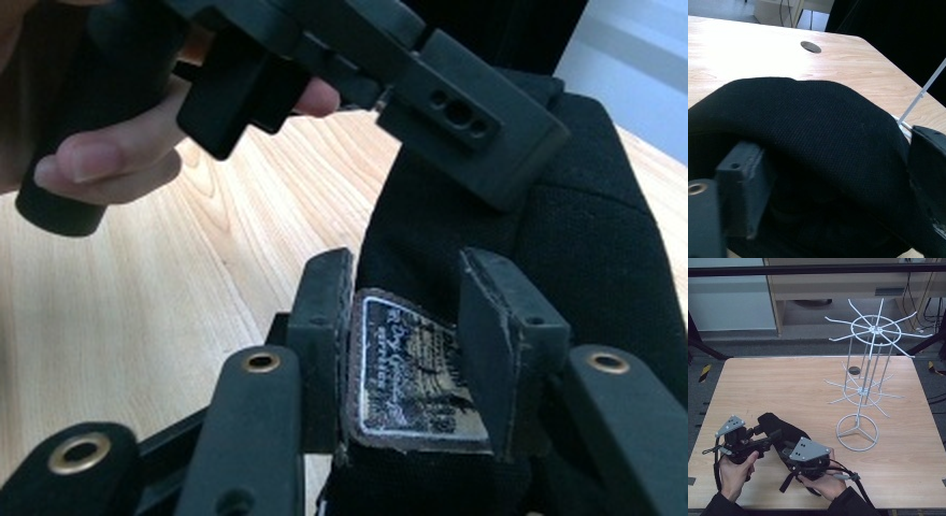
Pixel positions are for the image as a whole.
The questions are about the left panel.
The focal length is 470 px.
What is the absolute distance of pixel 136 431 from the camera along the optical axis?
0.670 ft

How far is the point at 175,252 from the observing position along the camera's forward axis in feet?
0.939

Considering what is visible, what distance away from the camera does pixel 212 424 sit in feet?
0.186

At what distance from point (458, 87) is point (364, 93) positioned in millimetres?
21

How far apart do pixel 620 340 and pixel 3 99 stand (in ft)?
0.649

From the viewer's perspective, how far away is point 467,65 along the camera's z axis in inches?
3.71

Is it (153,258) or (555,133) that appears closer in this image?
(555,133)

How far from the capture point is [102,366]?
22.4 centimetres

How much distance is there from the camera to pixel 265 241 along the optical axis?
303 millimetres

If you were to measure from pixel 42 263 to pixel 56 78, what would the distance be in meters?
0.140

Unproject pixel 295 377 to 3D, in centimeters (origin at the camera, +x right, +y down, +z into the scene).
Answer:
(-0.7, 1.7, 6.5)

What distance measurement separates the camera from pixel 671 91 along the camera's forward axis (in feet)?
3.910

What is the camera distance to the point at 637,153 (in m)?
0.478

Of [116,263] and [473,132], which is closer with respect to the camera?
[473,132]

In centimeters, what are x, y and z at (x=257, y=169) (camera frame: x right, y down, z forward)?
(-6.7, -6.9, 36.5)

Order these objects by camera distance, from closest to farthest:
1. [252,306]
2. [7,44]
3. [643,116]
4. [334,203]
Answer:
[7,44], [252,306], [334,203], [643,116]

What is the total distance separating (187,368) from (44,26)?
15.0cm
